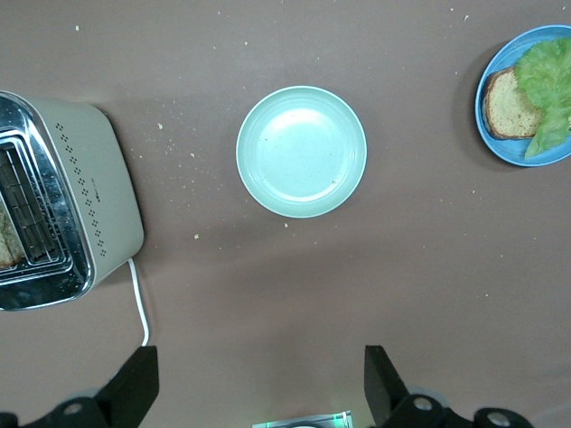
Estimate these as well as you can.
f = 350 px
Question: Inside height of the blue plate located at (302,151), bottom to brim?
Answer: 1.5 cm.

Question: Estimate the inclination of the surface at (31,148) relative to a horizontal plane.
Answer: 5°.

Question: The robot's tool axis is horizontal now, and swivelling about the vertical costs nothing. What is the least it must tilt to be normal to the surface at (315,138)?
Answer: 88°.

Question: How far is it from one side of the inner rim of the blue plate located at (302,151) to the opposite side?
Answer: 18.6 cm.

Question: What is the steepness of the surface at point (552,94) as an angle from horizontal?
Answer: 2°.

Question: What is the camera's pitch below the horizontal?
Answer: 77°.

